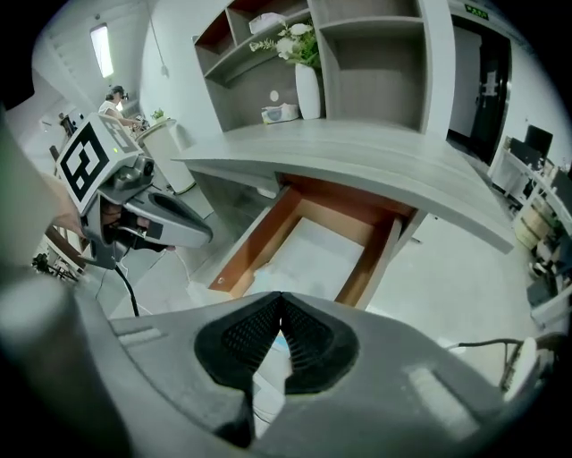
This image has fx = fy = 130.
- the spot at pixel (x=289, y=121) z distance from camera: 0.428 metres
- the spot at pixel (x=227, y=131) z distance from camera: 0.639 metres
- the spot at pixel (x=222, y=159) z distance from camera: 0.204 metres
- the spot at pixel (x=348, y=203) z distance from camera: 0.203 metres
